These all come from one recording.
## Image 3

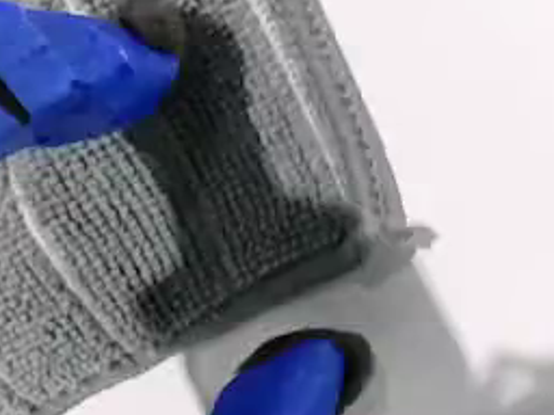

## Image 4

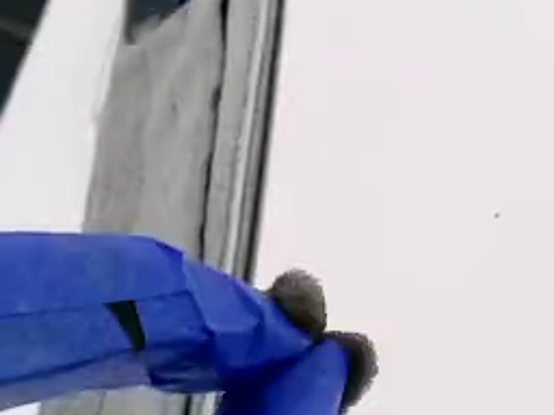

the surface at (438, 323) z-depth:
19 cm
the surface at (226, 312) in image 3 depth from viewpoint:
17 cm
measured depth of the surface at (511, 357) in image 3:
14 cm
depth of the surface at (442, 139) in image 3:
14 cm
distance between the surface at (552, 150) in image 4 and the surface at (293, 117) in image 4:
12 cm
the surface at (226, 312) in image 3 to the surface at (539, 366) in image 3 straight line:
5 cm
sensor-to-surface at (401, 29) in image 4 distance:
24 cm
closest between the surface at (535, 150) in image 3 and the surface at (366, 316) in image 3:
The surface at (535, 150) in image 3
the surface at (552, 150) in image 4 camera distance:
17 cm
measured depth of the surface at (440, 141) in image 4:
21 cm
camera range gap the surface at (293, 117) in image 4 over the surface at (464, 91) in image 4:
8 cm
